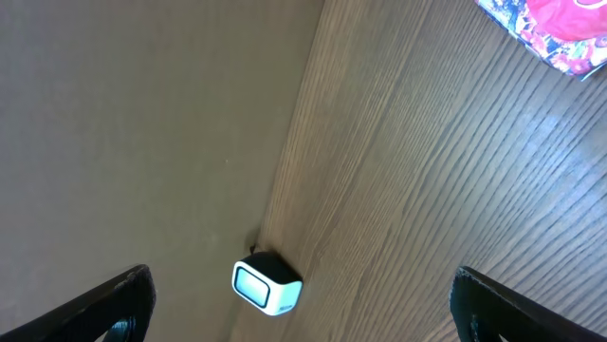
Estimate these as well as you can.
Work out how far left or right the pink packet is from the claw. Answer in inches. Round it. Reply in plain English.
Measured sideways from the fingers, the position of the pink packet is 8 inches right.
Along the gripper's forward direction, how far do the fingertips have left to the pink packet in inches? Round it. Reply in plain English.
Along the tool axis, the pink packet sits beyond the tool tip by 7 inches.
Report the pink packet's offset above or below the gripper's aim line in the end effector's frame. Answer in inches. Round it. Reply in plain English.
To bring the jaws onto the pink packet vertically in the wrist view, the gripper should travel 3 inches up.
